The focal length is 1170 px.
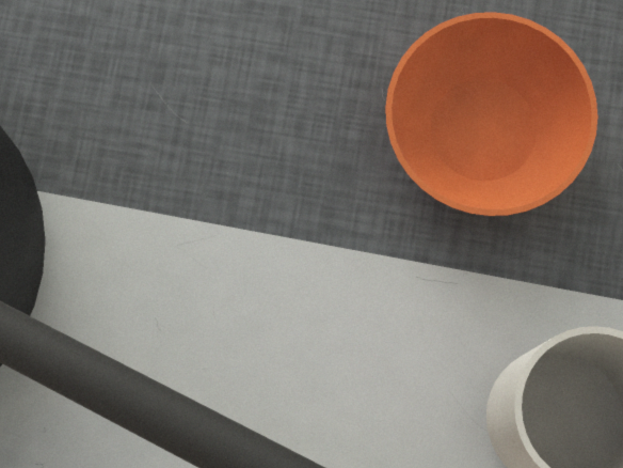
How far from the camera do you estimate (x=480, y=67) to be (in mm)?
607

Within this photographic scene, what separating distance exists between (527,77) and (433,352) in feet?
0.492

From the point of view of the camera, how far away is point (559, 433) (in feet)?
1.869

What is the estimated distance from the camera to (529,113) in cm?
60.5

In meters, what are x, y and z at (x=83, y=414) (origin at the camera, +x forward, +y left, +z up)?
(0.579, 0.113, -0.089)

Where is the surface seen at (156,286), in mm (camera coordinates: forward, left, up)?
(591, 79, -27)

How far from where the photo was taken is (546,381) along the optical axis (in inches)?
22.62

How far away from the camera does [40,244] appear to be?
58.4 centimetres

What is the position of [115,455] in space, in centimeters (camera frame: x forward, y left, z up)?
(57.4, 9.6, -10.9)

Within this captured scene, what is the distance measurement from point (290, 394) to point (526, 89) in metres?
0.199

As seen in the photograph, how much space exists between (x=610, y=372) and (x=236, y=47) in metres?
0.254

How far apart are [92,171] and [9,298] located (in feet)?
0.306

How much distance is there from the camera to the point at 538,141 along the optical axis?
60.1 centimetres

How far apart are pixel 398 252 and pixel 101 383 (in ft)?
0.642

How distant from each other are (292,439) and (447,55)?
0.689 ft

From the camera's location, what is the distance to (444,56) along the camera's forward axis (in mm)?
599

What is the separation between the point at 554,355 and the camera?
1.894 feet

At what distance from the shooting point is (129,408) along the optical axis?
449 millimetres
